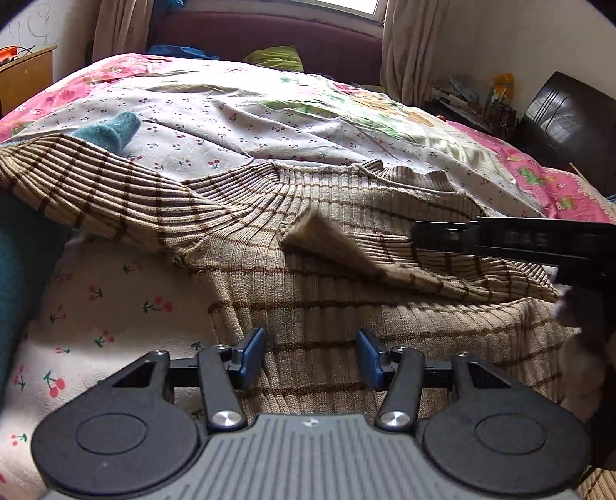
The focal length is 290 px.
Work out how far the spot at pixel (539, 216) is from the camera's viewpoint.
[a] 9.4 inches
[b] 16.6 inches
[b]
Which is the closer of the two, the spot at pixel (227, 257) or the spot at pixel (450, 54)?
[a] the spot at pixel (450, 54)
[b] the spot at pixel (227, 257)
[b]
What's the range from the camera to the spot at pixel (242, 317)?
[a] 6.3 inches
[b] 47.7 inches
[c] 24.3 inches
[d] 12.4 inches
[a]
How far away from the viewer does the spot at pixel (508, 298) sit?
[a] 8.7 inches
[b] 4.2 inches
[c] 18.1 inches
[d] 2.0 inches
[a]
Give me the range from the camera to the spot at pixel (73, 169).
[a] 5.7 inches
[b] 8.1 inches
[a]
What distance separates the spot at pixel (121, 337) from the camera?
[a] 2.8 inches
[b] 5.7 inches
[c] 1.4 inches
[d] 11.7 inches
[b]
The spot at pixel (539, 216) is how far from the spot at pixel (73, 169)?
[a] 26.7 inches
[b] 16.8 inches
[a]
